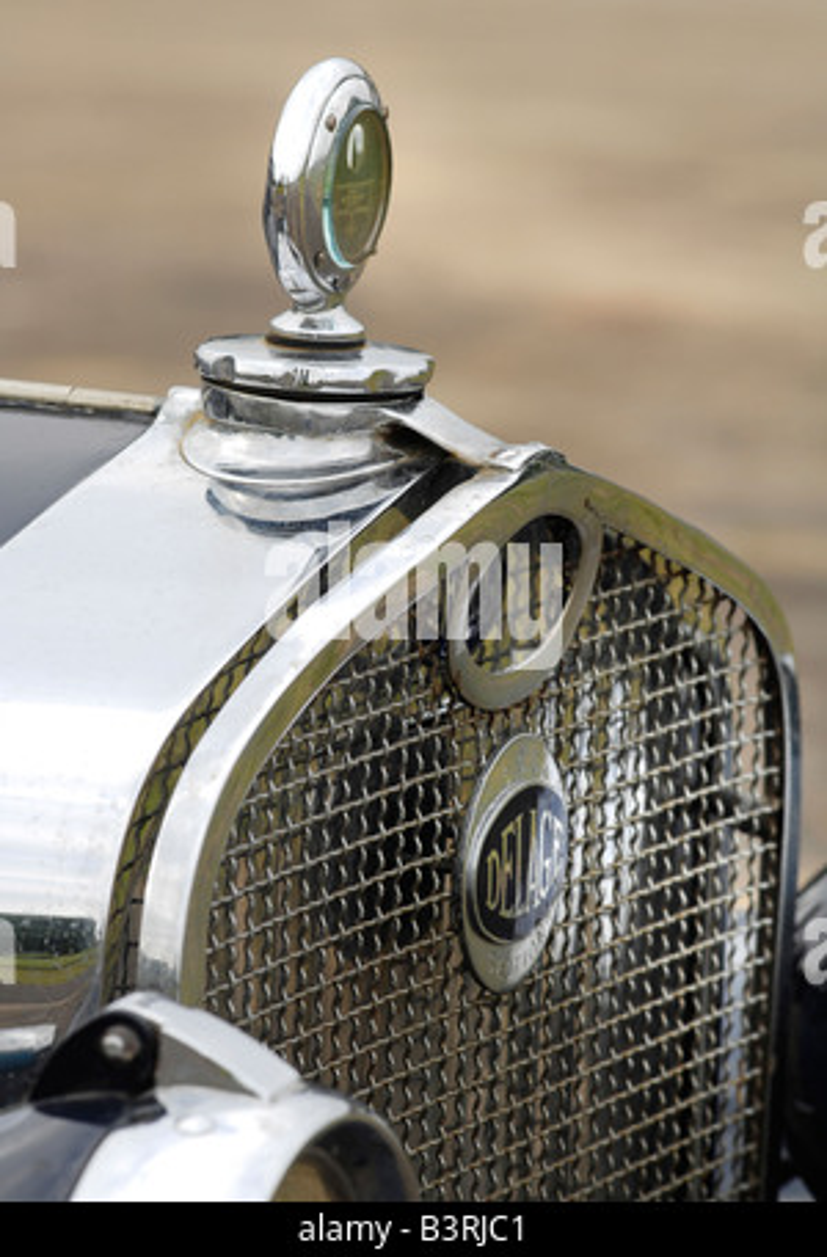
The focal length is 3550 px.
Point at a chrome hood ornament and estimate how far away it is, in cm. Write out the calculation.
Position in the image: (323, 252)
Edge pixels: (310, 398), (337, 59)
Span in the image = √((337 - 310)² + (398 - 59)²) = 340 px
True span ≈ 14.2 cm
Distance from the camera = focal length · true span / span in the image = 3550 · 14.2 / 340 = 148.3 cm
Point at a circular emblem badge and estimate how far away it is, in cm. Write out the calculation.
Position in the image: (514, 861)
Edge pixels: (497, 990), (527, 734)
Span in the image = √((527 - 497)² + (990 - 734)²) = 258 px
True span ≈ 11.0 cm
Distance from the camera = focal length · true span / span in the image = 3550 · 11.0 / 258 = 151.4 cm
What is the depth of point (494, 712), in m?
1.50
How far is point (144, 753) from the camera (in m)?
1.34
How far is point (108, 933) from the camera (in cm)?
131.8
